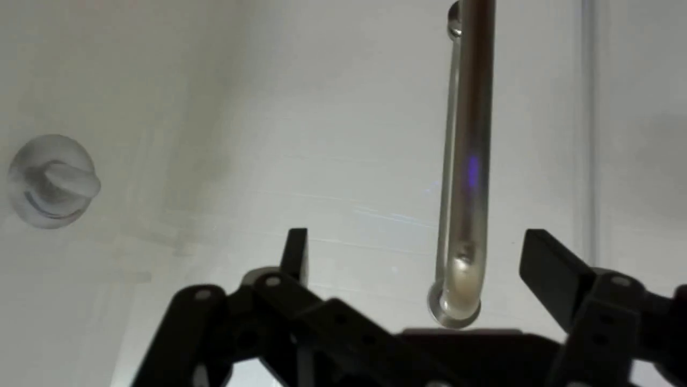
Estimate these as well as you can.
is the handle at pixel column 472, row 162 more distant from the lens than the surface at column 8, row 159
Yes or no?
no

Calculate the distance from the surface at column 71, row 166 to the handle at pixel column 472, row 162. Round it.
approx 72 centimetres

In this photo, does the surface at column 71, row 166 lie less than 30 centimetres from the point the shot was taken from? Yes or no?
no

how far away is the surface at column 440, row 348 from the camera in this shot
Round it.
9 centimetres, roughly.

